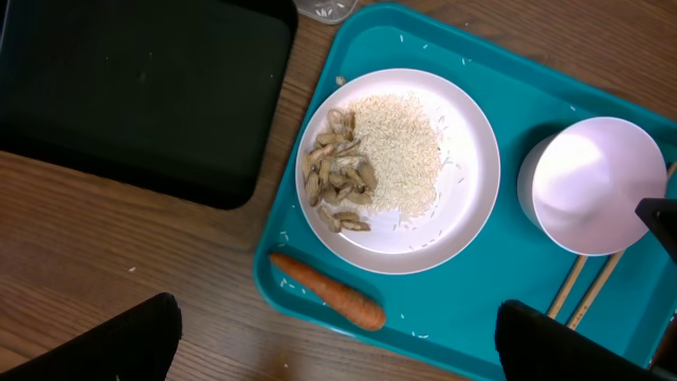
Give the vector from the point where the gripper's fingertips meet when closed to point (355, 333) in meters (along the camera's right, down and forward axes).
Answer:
(0.017, 0.105, 0.240)

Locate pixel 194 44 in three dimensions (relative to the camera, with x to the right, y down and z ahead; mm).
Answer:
(-133, -134, 312)

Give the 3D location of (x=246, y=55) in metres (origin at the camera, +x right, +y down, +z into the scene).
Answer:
(-0.085, -0.125, 0.315)

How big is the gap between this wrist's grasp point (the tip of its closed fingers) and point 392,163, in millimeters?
239

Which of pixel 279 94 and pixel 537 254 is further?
pixel 537 254

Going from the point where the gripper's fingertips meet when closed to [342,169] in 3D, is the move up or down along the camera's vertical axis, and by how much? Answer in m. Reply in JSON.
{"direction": "up", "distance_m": 0.053}

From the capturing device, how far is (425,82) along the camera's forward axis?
0.31 meters

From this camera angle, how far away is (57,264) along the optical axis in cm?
33.0

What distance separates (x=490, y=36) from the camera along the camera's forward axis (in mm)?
324

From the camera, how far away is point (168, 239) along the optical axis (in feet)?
1.09

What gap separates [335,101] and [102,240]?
0.26m

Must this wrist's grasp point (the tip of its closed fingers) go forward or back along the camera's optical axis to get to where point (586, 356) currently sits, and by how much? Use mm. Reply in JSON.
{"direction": "back", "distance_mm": 31}

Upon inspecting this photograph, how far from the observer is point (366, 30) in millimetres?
316

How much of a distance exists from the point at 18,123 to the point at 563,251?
0.54 metres

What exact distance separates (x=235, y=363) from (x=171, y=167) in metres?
0.21

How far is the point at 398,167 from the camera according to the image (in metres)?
0.32

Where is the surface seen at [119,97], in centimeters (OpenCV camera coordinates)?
(-20.4, -8.6, 31.5)

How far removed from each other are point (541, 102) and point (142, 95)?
37.8 cm

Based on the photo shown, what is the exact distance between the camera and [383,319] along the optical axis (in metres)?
0.33

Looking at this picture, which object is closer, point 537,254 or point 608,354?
point 608,354

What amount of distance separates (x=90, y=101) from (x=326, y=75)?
219mm

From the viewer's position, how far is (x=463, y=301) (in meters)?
0.35

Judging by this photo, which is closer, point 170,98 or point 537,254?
point 170,98

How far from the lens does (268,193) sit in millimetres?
331

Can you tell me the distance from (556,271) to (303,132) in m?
0.29
